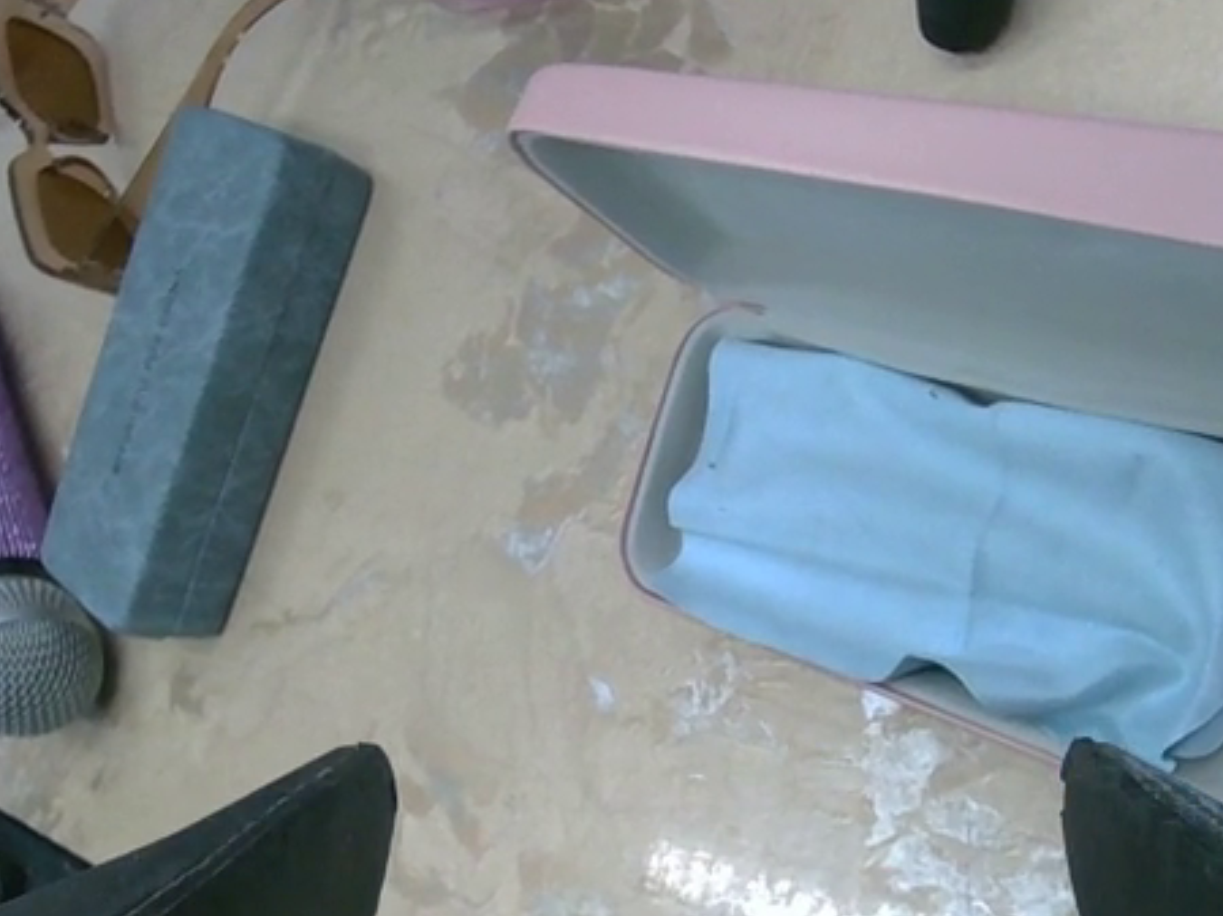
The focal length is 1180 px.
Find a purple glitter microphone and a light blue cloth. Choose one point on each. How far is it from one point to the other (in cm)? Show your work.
Purple glitter microphone: pixel (23, 653), depth ≈ 39.1 cm
Light blue cloth: pixel (1047, 550), depth ≈ 22.2 cm
Difference across the image ≈ 29.7 cm
Depth difference = 39.1 - 22.2 = 16.9 cm
Distance = sqrt(difference across the image^2 + depth difference^2) = sqrt(29.7^2 + 16.9^2) = 34.2 cm
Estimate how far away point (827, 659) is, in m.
0.24
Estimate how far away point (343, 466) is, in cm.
35.9
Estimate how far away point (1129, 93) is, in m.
0.23
